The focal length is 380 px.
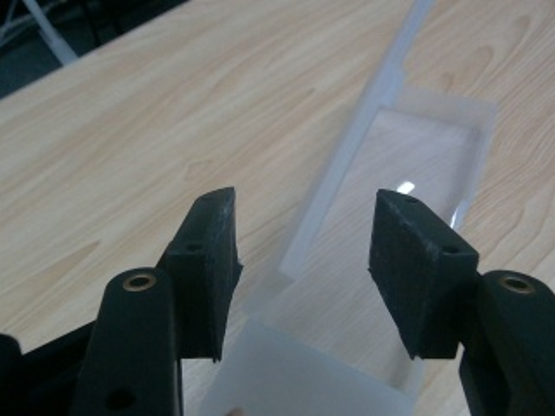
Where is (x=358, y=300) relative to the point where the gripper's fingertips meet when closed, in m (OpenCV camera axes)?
(0.030, 0.038, 0.068)

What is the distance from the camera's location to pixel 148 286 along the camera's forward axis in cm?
7.0

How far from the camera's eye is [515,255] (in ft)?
0.60

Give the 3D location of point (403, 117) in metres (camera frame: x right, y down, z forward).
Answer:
(0.081, -0.059, 0.243)

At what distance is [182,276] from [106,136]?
22.7cm

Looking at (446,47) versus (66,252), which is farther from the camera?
(446,47)

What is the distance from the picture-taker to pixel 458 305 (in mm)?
77

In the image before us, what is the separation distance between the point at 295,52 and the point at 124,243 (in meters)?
0.19

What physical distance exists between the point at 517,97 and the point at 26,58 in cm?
155.6

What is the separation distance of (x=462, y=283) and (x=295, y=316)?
4.50 inches

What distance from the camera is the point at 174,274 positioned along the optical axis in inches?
2.99

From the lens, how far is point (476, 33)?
0.28 meters

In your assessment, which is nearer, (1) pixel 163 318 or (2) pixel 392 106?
(1) pixel 163 318

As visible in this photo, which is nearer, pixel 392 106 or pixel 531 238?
pixel 531 238

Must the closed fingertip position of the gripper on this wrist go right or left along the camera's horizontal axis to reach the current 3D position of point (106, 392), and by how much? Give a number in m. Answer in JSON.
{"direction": "left", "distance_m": 0.030}

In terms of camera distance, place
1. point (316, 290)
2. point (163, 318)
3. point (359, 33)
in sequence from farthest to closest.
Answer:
point (359, 33), point (316, 290), point (163, 318)

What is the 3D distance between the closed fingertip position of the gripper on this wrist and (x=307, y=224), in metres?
0.09

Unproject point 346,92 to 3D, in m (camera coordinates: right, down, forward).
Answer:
(0.047, -0.080, 0.261)

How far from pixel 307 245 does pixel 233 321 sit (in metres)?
0.06

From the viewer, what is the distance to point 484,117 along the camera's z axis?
0.23 m

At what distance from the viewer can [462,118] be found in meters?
0.24

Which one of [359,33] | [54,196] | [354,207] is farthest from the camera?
[359,33]

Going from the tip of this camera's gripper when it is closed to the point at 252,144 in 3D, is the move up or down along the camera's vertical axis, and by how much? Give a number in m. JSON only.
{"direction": "up", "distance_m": 0.048}

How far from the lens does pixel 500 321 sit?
2.48 inches

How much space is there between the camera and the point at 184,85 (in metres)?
0.29

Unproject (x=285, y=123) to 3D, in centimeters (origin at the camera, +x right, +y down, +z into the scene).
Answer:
(0.5, -5.6, 25.1)
